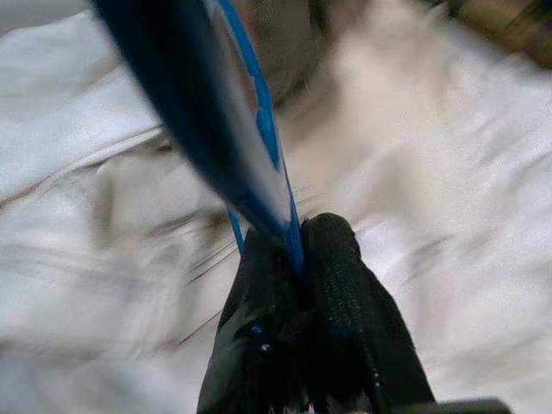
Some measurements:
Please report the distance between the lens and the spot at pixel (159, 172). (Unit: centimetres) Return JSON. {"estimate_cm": 17.8}
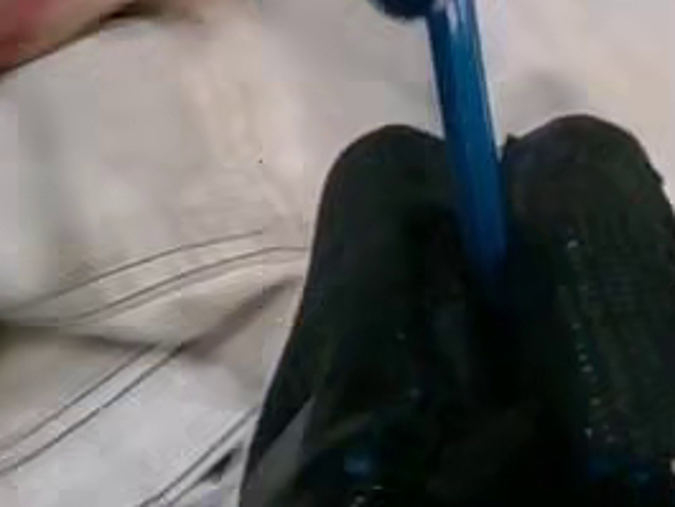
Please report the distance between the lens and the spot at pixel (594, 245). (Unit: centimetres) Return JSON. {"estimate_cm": 7.0}
